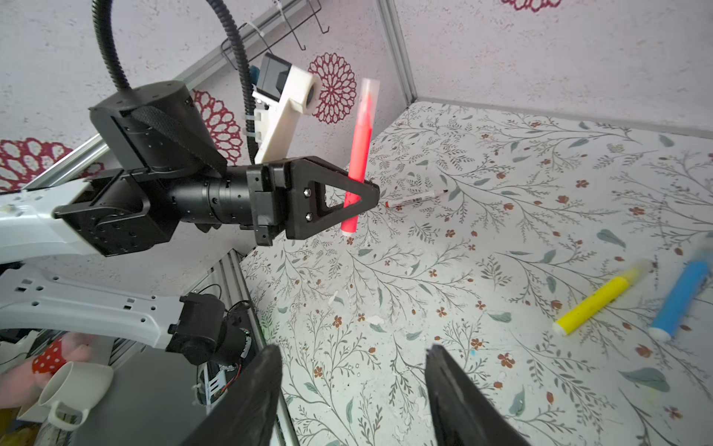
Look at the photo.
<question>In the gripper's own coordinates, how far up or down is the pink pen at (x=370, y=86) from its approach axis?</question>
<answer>8.5 cm up</answer>
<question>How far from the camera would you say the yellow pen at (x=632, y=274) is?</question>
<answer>29.4 cm</answer>
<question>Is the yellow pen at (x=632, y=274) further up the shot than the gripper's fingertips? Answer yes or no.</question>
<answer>Yes</answer>
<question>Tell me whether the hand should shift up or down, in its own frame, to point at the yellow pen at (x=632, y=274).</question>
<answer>Down</answer>
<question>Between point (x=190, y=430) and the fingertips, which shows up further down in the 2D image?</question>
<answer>Point (x=190, y=430)</answer>
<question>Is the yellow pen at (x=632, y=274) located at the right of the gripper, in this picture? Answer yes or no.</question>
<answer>Yes</answer>
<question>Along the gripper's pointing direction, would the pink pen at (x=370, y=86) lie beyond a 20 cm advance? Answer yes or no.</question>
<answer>No</answer>
